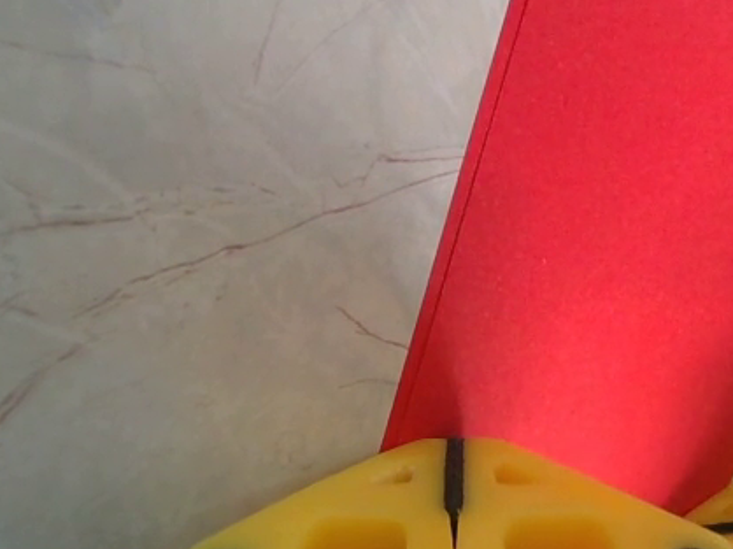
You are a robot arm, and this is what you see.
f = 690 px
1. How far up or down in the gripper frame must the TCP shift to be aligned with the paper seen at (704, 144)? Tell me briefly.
3.8 cm up in the wrist view.
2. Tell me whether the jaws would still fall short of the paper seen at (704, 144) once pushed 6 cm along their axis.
no
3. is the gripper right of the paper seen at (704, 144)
no
